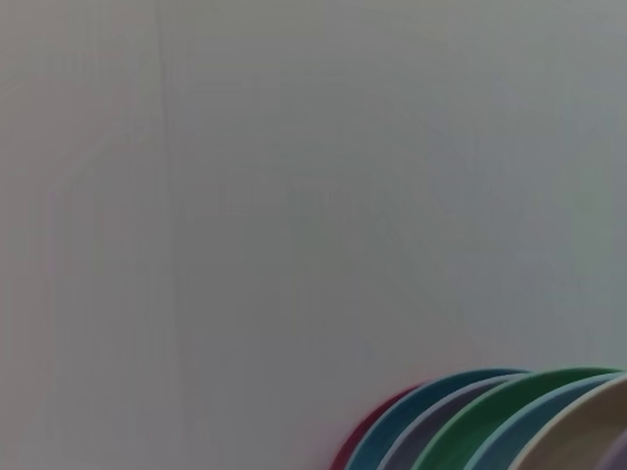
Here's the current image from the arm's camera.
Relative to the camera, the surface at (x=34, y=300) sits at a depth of 405 millimetres.
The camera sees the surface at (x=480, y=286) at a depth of 442 millimetres.
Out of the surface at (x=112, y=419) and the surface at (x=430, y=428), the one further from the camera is the surface at (x=112, y=419).
